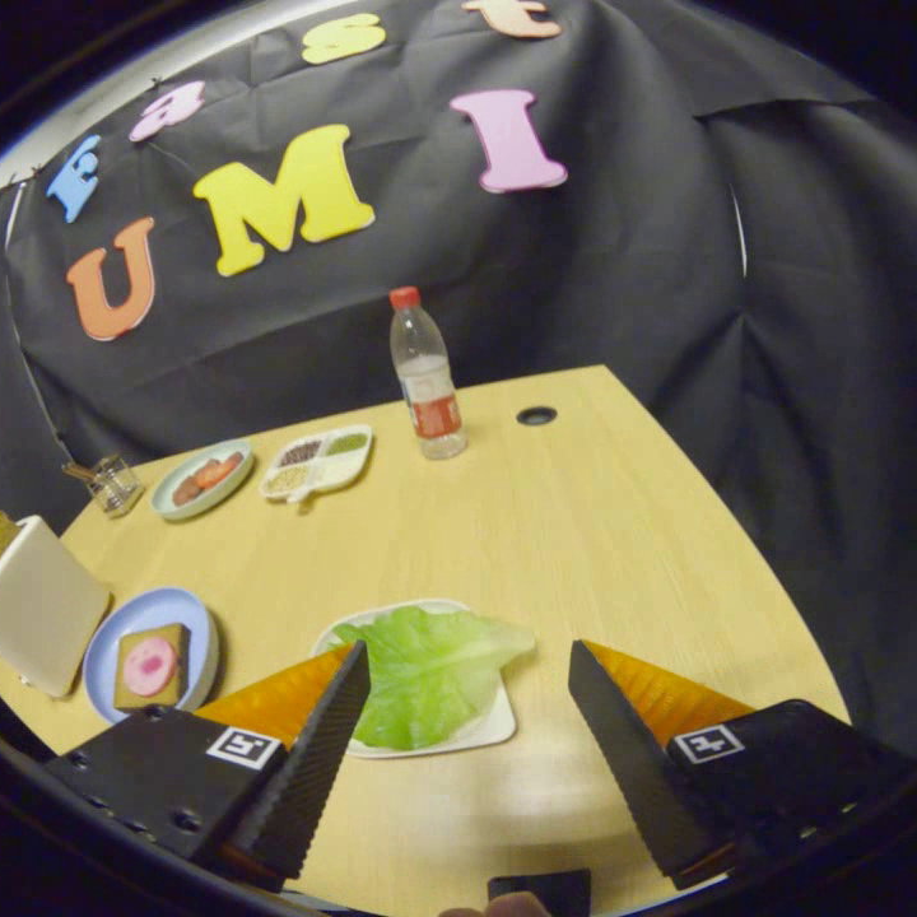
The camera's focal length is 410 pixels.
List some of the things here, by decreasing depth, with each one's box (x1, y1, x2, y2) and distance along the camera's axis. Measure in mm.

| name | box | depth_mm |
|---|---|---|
| yellow letter | [194, 125, 374, 276] | 613 |
| white divided plate | [259, 424, 374, 503] | 512 |
| plastic bottle | [390, 287, 467, 460] | 430 |
| green lettuce leaf | [334, 606, 535, 750] | 229 |
| white divided plate | [311, 599, 516, 759] | 197 |

